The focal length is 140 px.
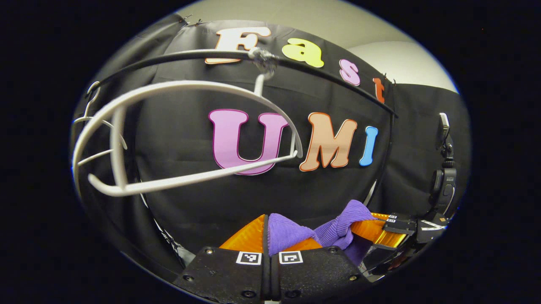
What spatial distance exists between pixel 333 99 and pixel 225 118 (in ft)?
1.65

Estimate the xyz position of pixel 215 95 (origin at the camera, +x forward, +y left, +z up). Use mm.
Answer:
(429, 202, 247)

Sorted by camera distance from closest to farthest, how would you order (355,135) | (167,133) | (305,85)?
1. (167,133)
2. (305,85)
3. (355,135)

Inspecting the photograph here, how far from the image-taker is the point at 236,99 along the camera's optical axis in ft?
1.49

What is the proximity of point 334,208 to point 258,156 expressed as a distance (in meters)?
0.57

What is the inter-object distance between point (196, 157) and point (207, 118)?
167 mm

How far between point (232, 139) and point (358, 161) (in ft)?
2.21

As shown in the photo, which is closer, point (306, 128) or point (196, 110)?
point (196, 110)

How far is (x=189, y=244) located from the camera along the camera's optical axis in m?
0.44

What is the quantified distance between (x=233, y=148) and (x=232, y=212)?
313mm

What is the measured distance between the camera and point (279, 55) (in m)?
0.46

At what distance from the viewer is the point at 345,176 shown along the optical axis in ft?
2.12

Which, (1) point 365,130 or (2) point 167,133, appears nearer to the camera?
(2) point 167,133

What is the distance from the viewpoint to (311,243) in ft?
0.28

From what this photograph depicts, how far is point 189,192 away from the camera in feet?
1.48

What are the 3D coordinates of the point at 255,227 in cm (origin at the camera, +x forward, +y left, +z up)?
(10.8, 1.4, -7.8)

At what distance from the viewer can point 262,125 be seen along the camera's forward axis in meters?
0.50

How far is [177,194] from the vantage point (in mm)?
433

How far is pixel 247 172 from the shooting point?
0.51 m

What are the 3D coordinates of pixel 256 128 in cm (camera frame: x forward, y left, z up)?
(49.9, 5.0, 11.0)

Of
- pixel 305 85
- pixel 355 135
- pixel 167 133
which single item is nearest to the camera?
pixel 167 133

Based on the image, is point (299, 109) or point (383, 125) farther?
point (383, 125)

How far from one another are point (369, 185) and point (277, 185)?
2.127ft
